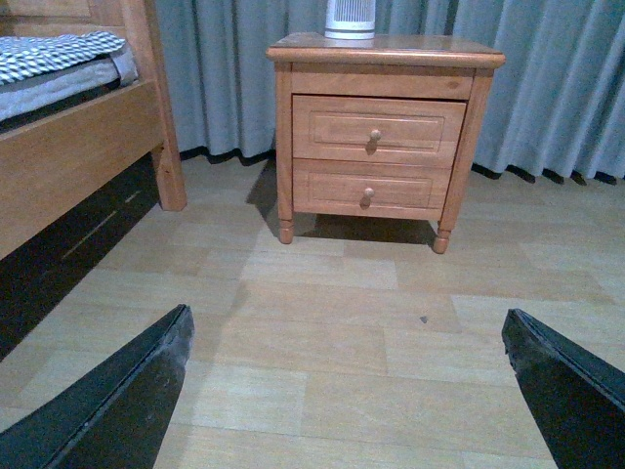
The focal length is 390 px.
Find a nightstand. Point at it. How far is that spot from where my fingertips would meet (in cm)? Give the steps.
Where the fingertips would meet: pixel (346, 322), depth ~ 10.2 cm
Nightstand: pixel (381, 114), depth ~ 83.8 cm
Ahead = object depth - fingertip depth = 83.8 - 10.2 = 73.6 cm
Right of the fingertips ~ 14.0 cm
Down from the fingertips ~ -29.1 cm
Straight-line distance = sqrt(ahead**2 + right**2 + down**2) = sqrt(73.6**2 + 14.0**2 + (-29.1)**2) = 80.4 cm
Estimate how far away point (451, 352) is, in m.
0.749
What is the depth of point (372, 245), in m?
1.074
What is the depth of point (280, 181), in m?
0.941
